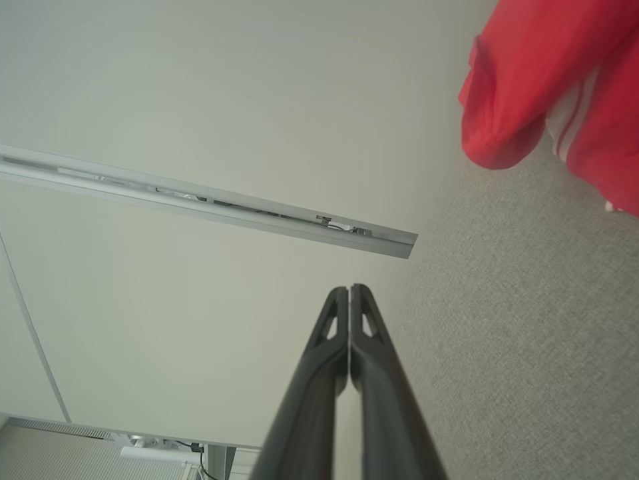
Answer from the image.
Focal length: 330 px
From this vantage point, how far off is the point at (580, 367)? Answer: ~156 millimeters
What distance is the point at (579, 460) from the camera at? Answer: ~144 millimeters
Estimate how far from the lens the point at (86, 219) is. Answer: ~822 millimeters
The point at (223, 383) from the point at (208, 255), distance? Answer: ~472 millimeters
